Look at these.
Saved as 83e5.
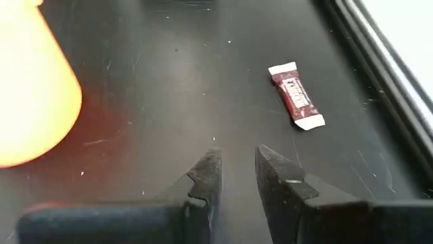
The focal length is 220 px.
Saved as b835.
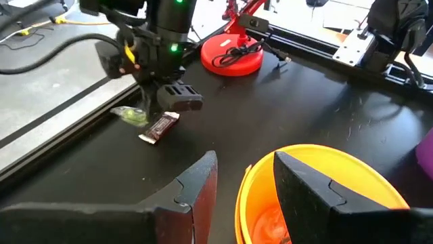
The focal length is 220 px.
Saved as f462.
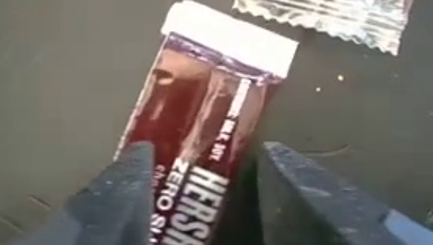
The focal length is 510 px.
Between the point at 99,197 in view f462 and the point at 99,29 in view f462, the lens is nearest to the point at 99,197 in view f462.
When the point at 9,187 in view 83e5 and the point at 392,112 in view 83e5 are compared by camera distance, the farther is the point at 392,112 in view 83e5.
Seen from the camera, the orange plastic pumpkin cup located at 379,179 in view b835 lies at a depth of 0.206 metres.
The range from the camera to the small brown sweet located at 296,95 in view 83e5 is 0.230 metres.
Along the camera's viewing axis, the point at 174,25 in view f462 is 0.121 metres out.
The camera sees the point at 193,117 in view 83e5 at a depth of 0.218 metres.
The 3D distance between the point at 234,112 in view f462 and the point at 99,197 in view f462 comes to 0.050 metres.
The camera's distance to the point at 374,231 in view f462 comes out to 0.070 metres.
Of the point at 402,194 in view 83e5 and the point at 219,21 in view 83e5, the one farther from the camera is the point at 219,21 in view 83e5.
